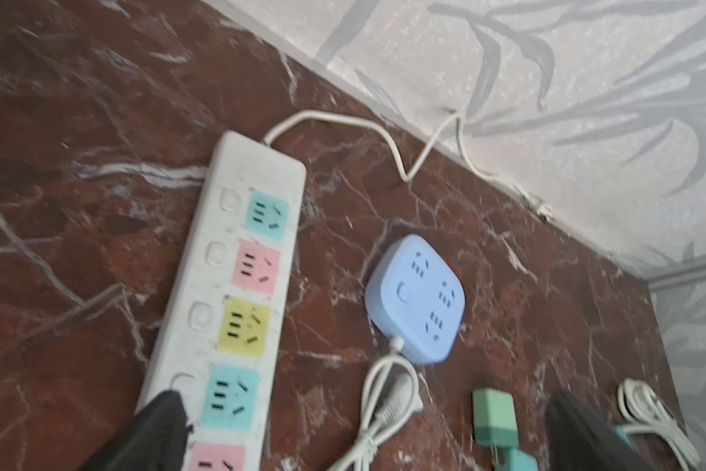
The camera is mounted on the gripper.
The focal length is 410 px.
(1) If a portrait-mode effect kept the foreground crisp and blurred the background, which of the blue square socket at pixel [228, 408] or the green plug at pixel [495, 421] would end up blurrier?
Solution: The green plug.
(2) To photograph it on a seamless paper sweep, which of the pale blue socket hub at pixel [414, 295] or the blue square socket at pixel [228, 408] would need the shorter sheet?
Solution: The blue square socket.
(3) If the camera wanted to lean toward the green plug at pixel [495, 421], which way would it lean, right or left?
Solution: Right.
(4) For a narrow frame that holds only half the photo, right or left, which half should go in so the blue square socket at pixel [228, 408] is included?
Solution: Left.
(5) Reading the image from right to left, which do you come to first, the green plug at pixel [495, 421] or the blue square socket at pixel [228, 408]?
Solution: The green plug.
(6) Suppose a cable pulls the blue square socket at pixel [228, 408] and the green plug at pixel [495, 421] toward the lens at the same speed. Does the green plug at pixel [495, 421] arrive first?
Solution: No.
